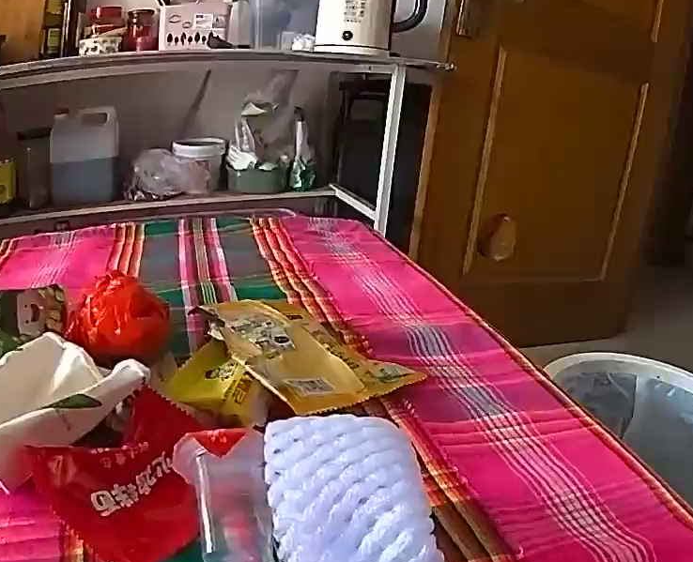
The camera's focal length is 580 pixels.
The desk at (507,387) and the crumpled red-orange plastic bag at (118,319) differ in depth, and the closer of them is the crumpled red-orange plastic bag.
The depth of the white folded paper carton at (38,387) is 24 centimetres.
Weighing the point at (445,227) against the green printed snack wrapper at (4,326) for camera distance, the nearer is the green printed snack wrapper at (4,326).
In this photo, of the point at (71,535) and the point at (356,96), the more distant one is the point at (356,96).
Along the camera's viewing axis, the point at (649,257) is 269 centimetres out.
For the point at (549,41) versus the point at (403,307), closer to the camera is the point at (403,307).
The 3D distance between the point at (381,83) and the green printed snack wrapper at (4,326) comes to 136 centimetres.
